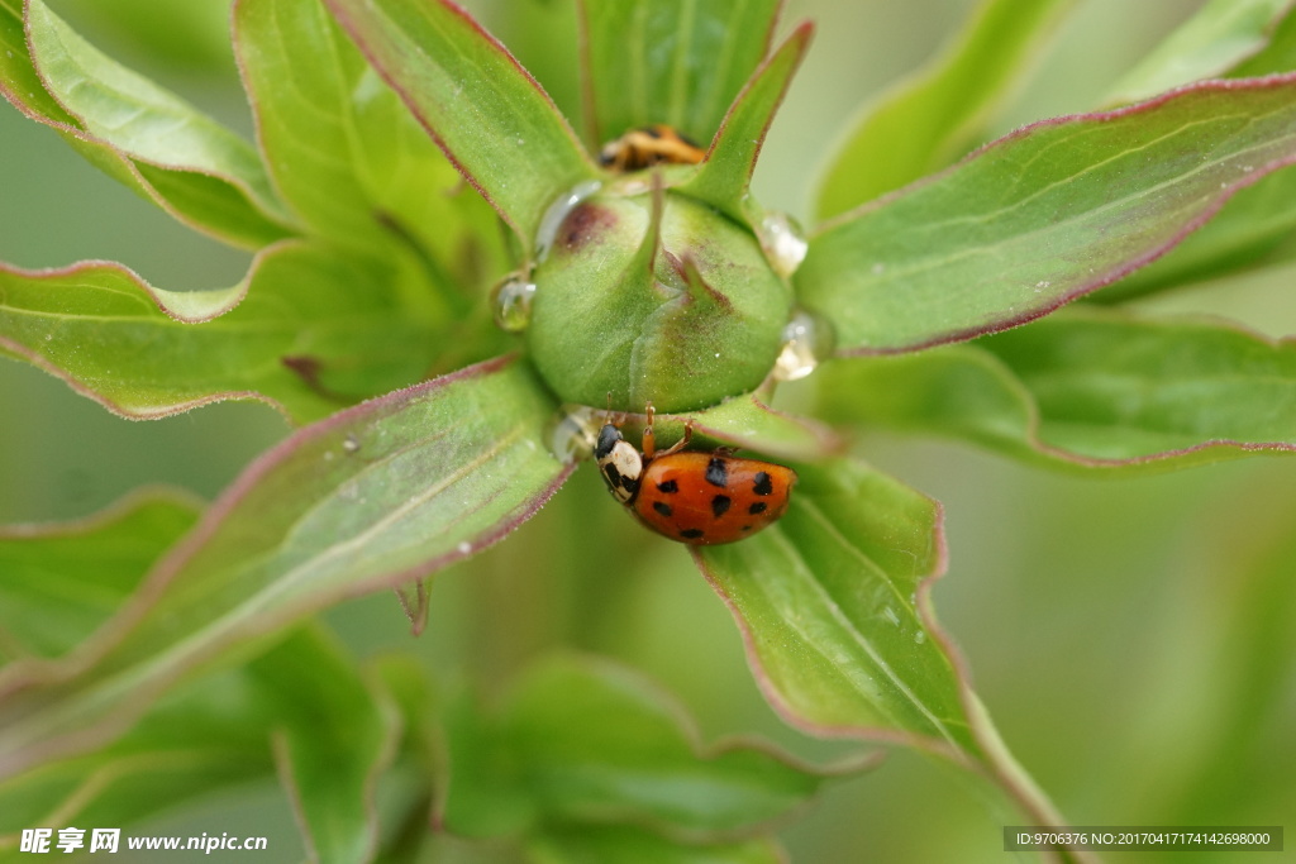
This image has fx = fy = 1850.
The green leaf at (613, 764) and the green flower bud at (653, 305): distance, in cm?
roughly 2.7 centimetres

